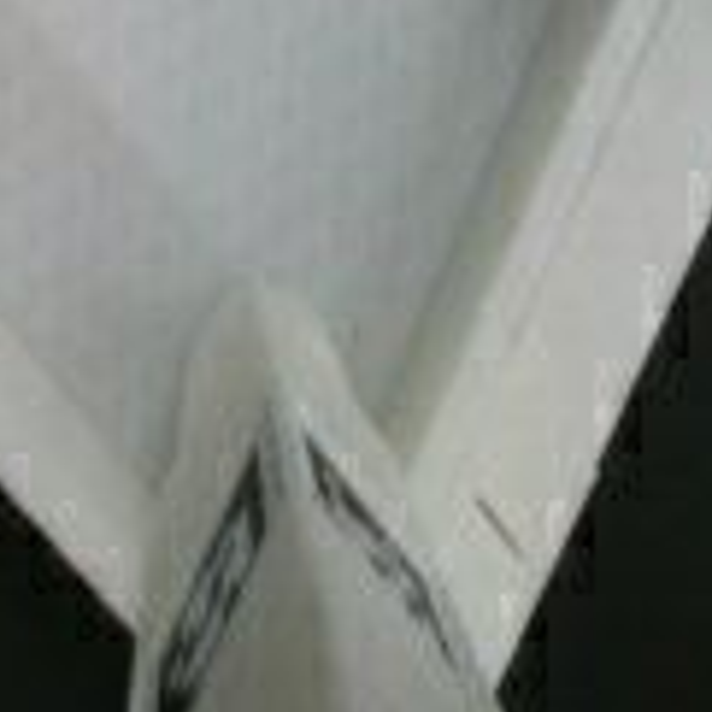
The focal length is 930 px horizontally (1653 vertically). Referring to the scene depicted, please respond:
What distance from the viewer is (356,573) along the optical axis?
0.254ft

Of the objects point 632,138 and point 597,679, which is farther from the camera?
point 597,679

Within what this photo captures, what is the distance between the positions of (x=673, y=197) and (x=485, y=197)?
3.4 cm

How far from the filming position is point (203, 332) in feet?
0.580

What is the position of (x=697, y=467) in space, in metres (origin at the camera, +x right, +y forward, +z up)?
(0.073, 0.202, -0.013)

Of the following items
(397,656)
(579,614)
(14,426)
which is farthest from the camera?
(579,614)

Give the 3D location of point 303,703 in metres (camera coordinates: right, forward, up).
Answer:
(-0.004, 0.067, -0.014)

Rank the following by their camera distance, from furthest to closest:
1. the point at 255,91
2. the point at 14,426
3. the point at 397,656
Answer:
the point at 255,91, the point at 14,426, the point at 397,656

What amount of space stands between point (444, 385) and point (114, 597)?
0.061 m

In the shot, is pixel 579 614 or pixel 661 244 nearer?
pixel 661 244

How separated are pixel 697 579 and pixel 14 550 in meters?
0.143

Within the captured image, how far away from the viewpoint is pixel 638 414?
198 mm

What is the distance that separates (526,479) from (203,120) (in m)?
0.071

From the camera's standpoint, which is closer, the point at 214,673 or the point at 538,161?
the point at 214,673

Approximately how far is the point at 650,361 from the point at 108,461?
11.1cm

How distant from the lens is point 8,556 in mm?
180

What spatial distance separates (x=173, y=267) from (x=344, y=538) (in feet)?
0.343

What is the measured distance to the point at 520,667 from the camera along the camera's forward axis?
20.1 cm

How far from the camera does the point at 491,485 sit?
167 mm

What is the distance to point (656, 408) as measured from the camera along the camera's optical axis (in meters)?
0.199

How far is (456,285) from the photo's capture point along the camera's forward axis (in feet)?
0.582

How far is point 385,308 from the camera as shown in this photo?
0.185 metres

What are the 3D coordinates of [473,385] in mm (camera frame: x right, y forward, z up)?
(21, 164, -3)
